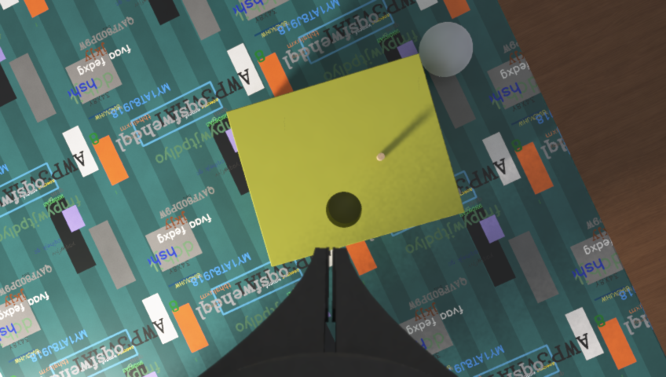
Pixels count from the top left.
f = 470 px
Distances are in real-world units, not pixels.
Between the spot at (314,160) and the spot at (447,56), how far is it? 5.3 inches.
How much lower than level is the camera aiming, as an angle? 87°.
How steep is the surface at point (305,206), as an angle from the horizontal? 0°.
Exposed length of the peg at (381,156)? 0.7 inches.
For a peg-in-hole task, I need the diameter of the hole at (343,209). 1.0 inches.
